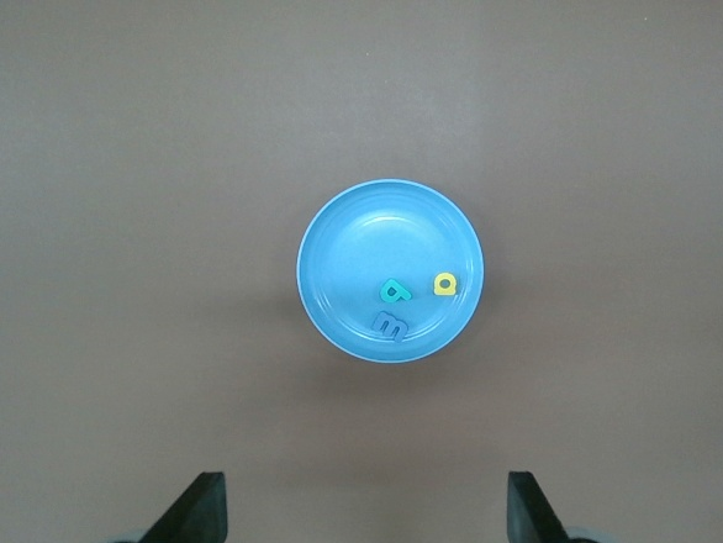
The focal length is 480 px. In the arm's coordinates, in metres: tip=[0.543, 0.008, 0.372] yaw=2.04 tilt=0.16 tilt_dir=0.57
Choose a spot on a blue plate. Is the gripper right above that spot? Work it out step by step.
Blue plate: at (390, 253)
Spot straight below the gripper: (382, 274)
Offset right in the picture ≈ 0.009 m
Offset up in the picture ≈ 0.022 m
Picture right, in the arm's axes = (cos(yaw), sin(yaw)) = (cos(2.04), sin(2.04)) = (-0.452, 0.892)
Picture up, in the arm's axes = (-sin(yaw), cos(yaw)) = (-0.892, -0.452)
Move = offset right × picture right + offset up × picture up = 0.009 × (-0.452, 0.892) + 0.022 × (-0.892, -0.452) = (-0.024, -0.002) m
New position = tip + move = (0.543, 0.008) + (-0.024, -0.002) = (0.519, 0.006) m
Length of the move = √((-0.024)² + (-0.002)²) = 0.024 m
Lined up (within 0.02 m)? 0.024 ≥ 0.02, so no
